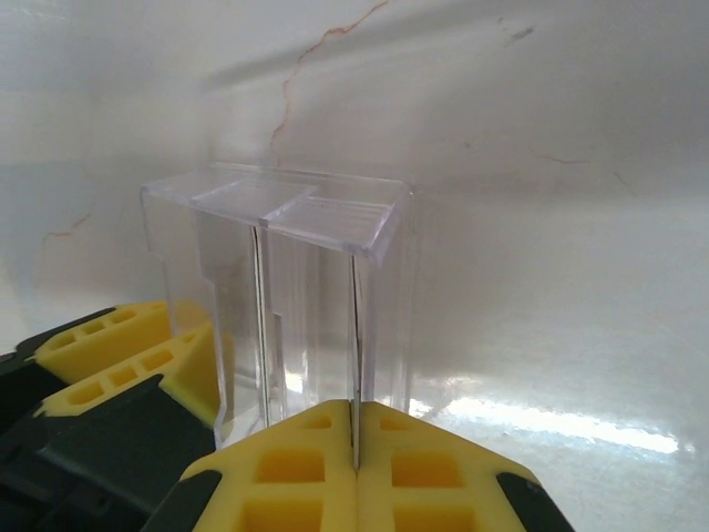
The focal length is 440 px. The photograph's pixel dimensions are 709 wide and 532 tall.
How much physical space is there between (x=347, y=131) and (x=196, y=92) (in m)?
0.07

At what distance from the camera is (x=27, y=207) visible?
0.29m

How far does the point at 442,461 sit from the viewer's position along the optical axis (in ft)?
0.23

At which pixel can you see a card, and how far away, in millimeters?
(355, 333), 169 millimeters

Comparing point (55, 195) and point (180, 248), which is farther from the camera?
point (55, 195)

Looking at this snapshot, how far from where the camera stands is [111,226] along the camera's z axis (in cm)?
24.3

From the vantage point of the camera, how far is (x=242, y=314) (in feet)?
0.65

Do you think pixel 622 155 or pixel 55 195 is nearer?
pixel 622 155

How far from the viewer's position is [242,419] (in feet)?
0.70

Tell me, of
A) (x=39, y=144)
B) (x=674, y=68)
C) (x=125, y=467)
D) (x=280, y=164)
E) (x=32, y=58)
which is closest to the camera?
(x=674, y=68)

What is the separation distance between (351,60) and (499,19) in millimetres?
46

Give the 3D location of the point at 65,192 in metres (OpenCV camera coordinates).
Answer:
(-0.172, -0.044, 0.259)

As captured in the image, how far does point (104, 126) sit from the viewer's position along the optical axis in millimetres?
219

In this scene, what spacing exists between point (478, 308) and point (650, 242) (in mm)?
51

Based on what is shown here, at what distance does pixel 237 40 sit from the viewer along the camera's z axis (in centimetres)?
16.0

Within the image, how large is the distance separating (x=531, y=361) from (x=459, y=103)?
8.2 cm

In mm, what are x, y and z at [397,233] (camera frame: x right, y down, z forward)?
(15, -11, 149)

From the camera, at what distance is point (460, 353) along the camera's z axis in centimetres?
14.9
